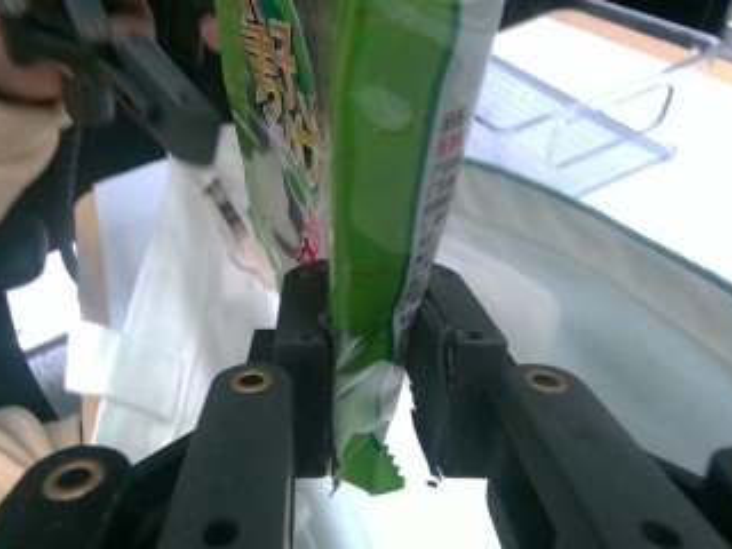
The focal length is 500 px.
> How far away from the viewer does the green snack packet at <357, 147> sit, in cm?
5.9 cm.
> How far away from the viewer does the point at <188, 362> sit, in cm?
19.1 cm.
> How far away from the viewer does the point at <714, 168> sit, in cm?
34.8 cm.
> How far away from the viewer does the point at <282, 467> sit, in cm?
5.4 cm.
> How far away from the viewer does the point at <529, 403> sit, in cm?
6.6 cm.
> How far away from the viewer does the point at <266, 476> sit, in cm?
5.2 cm.
